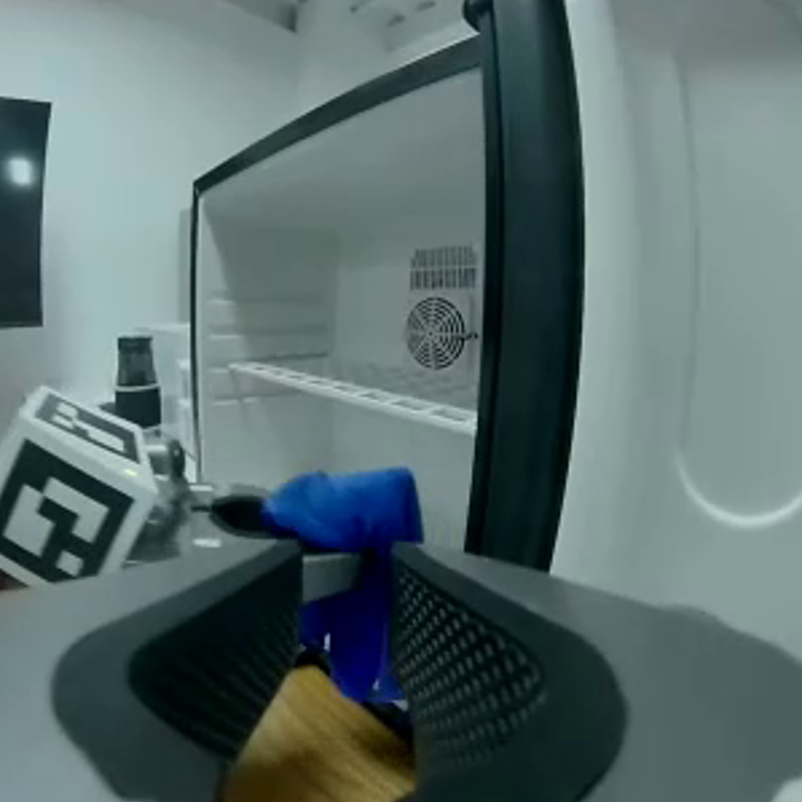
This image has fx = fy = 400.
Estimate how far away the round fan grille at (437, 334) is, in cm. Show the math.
Actual span ≈ 8.0 cm
Edge pixels: (437, 299), (437, 368)
Apparent span = 368 − 299 = 69 px
Distance = focal length × actual span / apparent span = 400 × 8.0 / 69 = 46.4 cm
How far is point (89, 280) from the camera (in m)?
1.51
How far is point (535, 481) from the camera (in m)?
0.12
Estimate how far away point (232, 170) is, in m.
0.38
